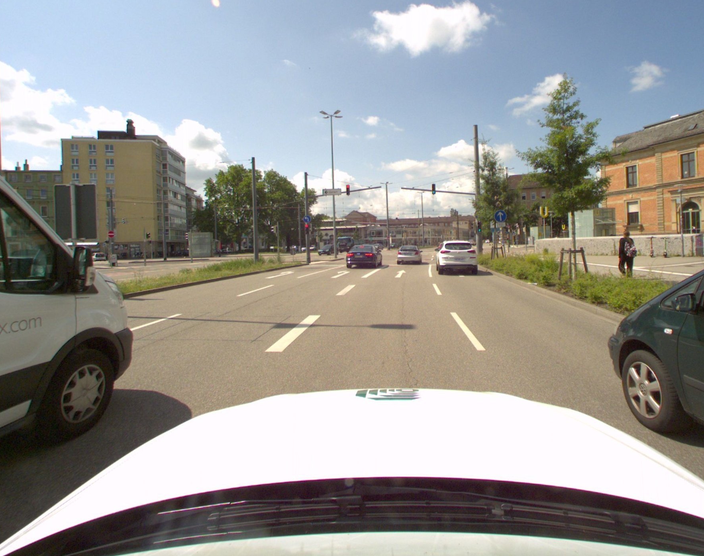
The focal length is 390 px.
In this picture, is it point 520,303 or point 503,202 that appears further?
point 503,202

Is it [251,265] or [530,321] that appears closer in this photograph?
[530,321]

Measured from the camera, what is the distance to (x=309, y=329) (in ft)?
23.5

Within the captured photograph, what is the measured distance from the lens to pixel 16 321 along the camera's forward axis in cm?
281

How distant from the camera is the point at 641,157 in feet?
130

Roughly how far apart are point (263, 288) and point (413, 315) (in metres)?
6.89

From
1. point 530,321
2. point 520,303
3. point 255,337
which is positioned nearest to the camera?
point 255,337

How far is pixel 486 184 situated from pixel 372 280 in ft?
34.9

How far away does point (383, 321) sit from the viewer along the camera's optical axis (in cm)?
770

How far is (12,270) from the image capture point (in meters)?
2.89

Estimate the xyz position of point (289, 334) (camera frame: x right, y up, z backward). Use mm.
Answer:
(-1034, -927, -6767)

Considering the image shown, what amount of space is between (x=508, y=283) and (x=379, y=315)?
7606 millimetres

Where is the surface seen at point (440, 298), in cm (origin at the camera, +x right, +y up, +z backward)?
(252, -55, -1075)

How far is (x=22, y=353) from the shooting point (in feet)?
9.38

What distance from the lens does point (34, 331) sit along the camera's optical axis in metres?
2.95

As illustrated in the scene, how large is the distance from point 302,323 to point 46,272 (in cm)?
498

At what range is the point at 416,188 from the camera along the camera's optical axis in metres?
30.4

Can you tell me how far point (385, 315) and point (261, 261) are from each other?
16291 mm

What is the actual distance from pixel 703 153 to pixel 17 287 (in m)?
48.6

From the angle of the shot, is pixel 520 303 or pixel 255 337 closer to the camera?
pixel 255 337

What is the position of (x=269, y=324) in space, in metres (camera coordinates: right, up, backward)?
(-1.54, -0.86, -7.64)

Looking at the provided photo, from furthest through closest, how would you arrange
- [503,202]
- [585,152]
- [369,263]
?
[369,263], [503,202], [585,152]

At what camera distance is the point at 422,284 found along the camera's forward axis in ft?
46.8
